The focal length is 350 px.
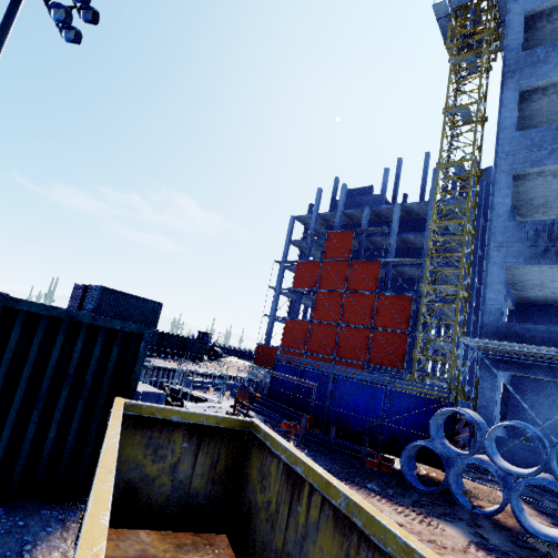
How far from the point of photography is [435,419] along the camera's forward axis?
388 inches

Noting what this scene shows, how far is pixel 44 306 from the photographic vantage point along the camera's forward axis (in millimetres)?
4456

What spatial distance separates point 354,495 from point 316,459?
27.5 ft

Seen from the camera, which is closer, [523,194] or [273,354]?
[523,194]

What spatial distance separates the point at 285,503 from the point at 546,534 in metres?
8.23

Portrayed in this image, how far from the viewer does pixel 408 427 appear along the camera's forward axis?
37.4 feet

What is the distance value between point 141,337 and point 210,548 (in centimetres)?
289

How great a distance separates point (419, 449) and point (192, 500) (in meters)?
8.87

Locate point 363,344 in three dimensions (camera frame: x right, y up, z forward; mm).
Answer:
(9184, -7299, 39871)

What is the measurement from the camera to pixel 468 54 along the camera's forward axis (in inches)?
1193

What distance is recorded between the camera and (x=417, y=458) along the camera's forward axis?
11018 mm

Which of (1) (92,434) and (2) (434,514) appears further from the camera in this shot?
(2) (434,514)

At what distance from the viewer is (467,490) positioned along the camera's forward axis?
31.2 ft

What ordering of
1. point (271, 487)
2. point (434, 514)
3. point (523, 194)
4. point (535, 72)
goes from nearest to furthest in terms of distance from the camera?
point (271, 487), point (434, 514), point (535, 72), point (523, 194)

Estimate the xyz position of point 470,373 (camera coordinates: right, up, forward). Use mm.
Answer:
(21785, -10845, 41898)

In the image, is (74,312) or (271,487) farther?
(74,312)

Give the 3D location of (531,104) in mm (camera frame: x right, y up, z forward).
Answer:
(11666, 8065, 17239)

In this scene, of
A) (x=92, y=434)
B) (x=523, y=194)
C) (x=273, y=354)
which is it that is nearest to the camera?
(x=92, y=434)

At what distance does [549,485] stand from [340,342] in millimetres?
33789

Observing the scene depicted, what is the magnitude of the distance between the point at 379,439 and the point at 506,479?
11.0 feet

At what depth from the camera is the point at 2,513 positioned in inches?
155

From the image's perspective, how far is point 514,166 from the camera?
15.0 meters

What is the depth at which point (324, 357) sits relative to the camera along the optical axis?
138ft
